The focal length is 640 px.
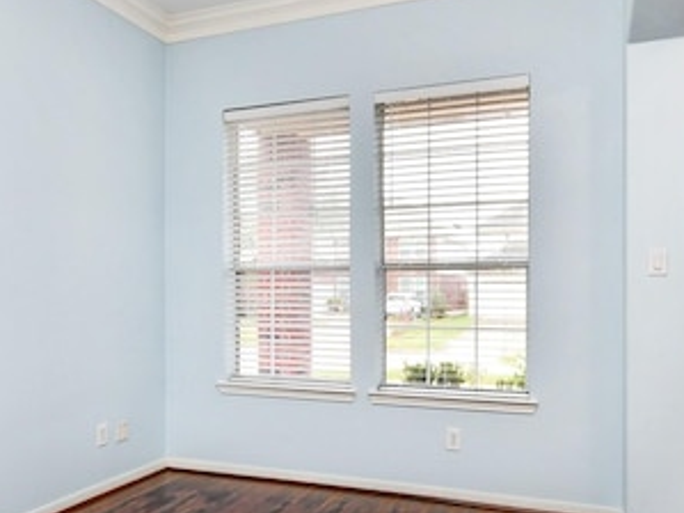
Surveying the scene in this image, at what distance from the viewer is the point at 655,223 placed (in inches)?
128

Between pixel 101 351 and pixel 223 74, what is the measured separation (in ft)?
6.52

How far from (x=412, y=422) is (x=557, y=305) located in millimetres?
1066

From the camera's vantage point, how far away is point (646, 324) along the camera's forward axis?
3.23 m

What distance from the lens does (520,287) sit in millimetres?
3698

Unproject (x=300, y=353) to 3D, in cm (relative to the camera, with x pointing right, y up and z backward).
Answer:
(-28, -65, -415)

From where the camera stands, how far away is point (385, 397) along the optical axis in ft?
12.6

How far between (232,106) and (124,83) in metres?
0.69

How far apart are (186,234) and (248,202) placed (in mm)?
486

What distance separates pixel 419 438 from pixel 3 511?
7.56ft

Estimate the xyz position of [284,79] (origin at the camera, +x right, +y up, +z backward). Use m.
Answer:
(-0.38, 1.12, -4.20)

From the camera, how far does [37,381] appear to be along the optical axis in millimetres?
3278

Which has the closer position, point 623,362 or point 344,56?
point 623,362

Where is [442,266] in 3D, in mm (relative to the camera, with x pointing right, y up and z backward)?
(587, -77, -3839)

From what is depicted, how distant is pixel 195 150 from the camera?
4391 mm

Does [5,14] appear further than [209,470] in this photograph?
No

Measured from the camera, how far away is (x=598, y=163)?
3539mm

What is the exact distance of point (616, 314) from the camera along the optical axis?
3.47 metres

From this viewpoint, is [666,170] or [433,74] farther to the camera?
[433,74]

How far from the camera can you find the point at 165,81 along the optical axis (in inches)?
177

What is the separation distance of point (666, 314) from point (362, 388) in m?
1.71
